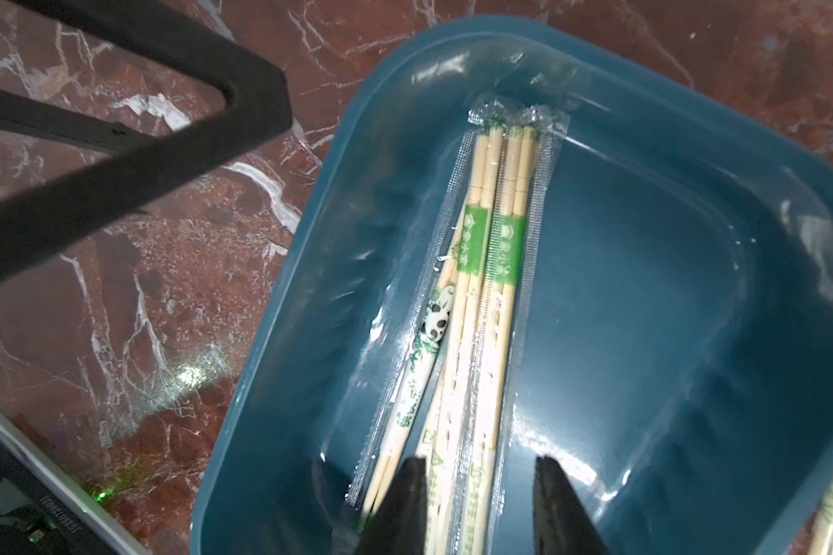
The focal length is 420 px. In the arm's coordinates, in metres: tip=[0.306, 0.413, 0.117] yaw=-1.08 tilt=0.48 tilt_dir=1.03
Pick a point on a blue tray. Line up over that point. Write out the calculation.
Blue tray: at (714, 341)
Going straight down, the gripper lands at: (537, 341)
Error right in the image ≈ 0.071 m
Error up in the image ≈ 0.005 m
Image right, in the arm's axes = (cos(yaw), sin(yaw)) = (cos(-1.08), sin(-1.08)) = (0.471, -0.882)
Image up, in the arm's axes = (-sin(yaw), cos(yaw)) = (0.882, 0.471)
Move = error right × image right + error up × image up = 0.071 × (0.471, -0.882) + 0.005 × (0.882, 0.471) = (0.038, -0.060) m
New position = tip + move = (0.306, 0.413) + (0.038, -0.060) = (0.344, 0.353) m
Distance to move = √(0.038² + (-0.060)²) = 0.071 m
Lined up before moving (within 0.02 m)? 0.071 ≥ 0.02, so no
